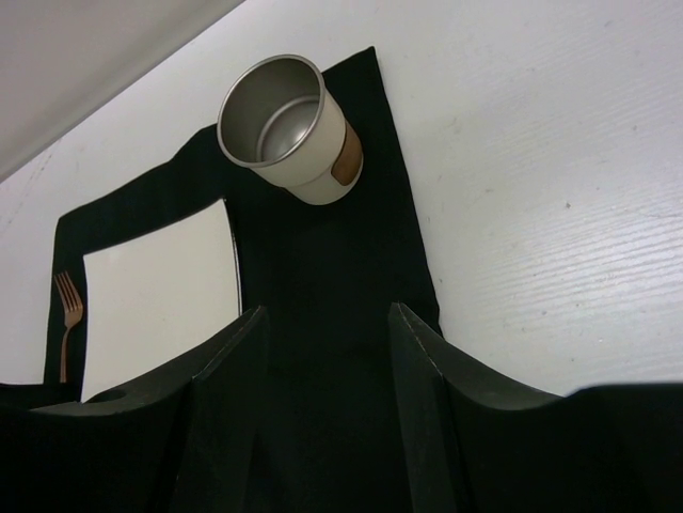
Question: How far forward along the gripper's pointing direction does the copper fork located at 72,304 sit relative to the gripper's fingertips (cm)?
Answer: Around 18.1 cm.

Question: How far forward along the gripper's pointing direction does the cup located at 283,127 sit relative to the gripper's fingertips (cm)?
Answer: Around 19.2 cm.

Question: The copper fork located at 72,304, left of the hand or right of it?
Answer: Left.

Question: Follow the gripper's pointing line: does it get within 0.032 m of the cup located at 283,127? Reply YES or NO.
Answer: NO.

